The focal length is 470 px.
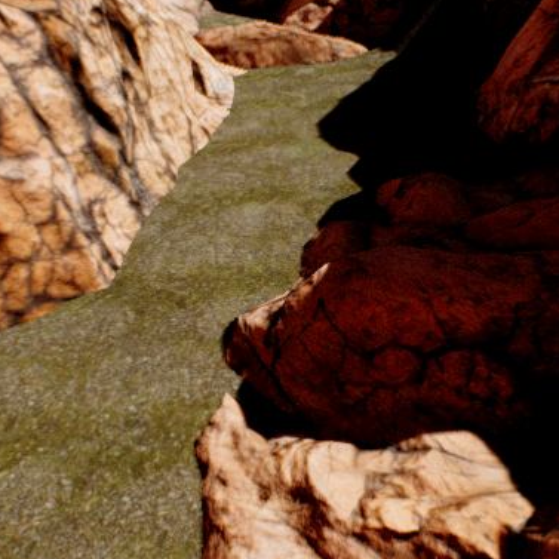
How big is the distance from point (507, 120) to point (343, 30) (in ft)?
45.1

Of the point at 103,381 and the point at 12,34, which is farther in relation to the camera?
the point at 12,34

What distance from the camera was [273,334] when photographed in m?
7.20

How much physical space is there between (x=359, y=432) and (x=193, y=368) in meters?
2.74

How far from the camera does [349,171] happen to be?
11735mm

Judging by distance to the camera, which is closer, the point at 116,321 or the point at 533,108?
the point at 116,321

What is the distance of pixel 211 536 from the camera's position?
18.1ft

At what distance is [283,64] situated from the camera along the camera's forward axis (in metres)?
19.2

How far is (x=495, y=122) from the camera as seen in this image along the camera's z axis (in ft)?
36.7

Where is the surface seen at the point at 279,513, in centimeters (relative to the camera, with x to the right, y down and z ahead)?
(3, 265, 543)

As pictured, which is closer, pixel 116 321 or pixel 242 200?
pixel 116 321

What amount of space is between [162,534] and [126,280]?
4.96 m

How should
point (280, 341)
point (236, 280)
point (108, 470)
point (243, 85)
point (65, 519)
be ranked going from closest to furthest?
1. point (65, 519)
2. point (108, 470)
3. point (280, 341)
4. point (236, 280)
5. point (243, 85)

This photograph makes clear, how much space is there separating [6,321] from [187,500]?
4.94m

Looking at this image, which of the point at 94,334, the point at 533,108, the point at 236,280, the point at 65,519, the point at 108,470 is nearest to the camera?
the point at 65,519

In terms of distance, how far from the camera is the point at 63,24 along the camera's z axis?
9755mm

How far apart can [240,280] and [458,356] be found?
4.27 m

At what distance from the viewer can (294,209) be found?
1072 centimetres

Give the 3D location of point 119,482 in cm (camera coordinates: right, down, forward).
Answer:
(-197, 255, 624)

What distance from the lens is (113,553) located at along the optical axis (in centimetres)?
558

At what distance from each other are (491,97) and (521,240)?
6094 millimetres

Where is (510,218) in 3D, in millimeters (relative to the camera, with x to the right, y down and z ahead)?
(4001, -1049, 7771)

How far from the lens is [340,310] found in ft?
22.2
